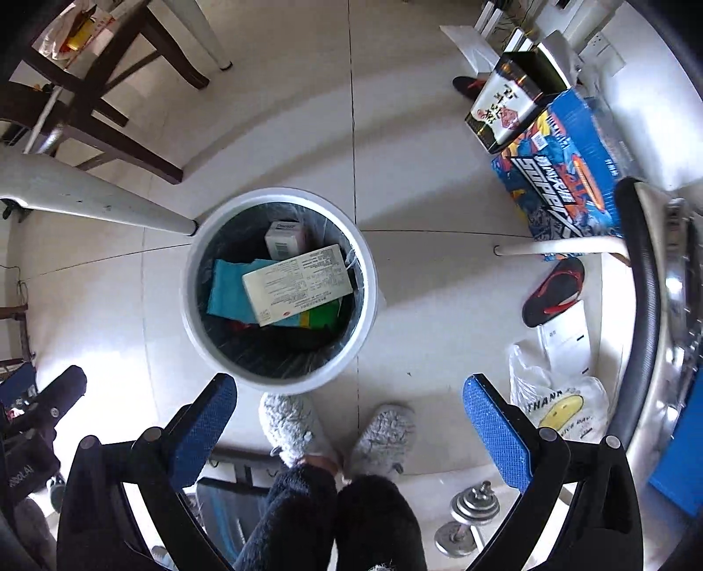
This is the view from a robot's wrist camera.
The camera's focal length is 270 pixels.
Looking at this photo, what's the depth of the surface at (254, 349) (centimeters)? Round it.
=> About 37 cm from the camera.
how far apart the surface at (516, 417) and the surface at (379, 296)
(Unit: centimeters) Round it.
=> My estimate is 48 cm.
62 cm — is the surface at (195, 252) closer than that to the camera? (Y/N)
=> Y.
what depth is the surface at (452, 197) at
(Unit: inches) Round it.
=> Roughly 21 in from the viewpoint.
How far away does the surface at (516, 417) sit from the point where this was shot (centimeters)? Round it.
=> Estimated at 7 cm.
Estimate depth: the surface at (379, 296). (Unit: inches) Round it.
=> I'd say 22 in.
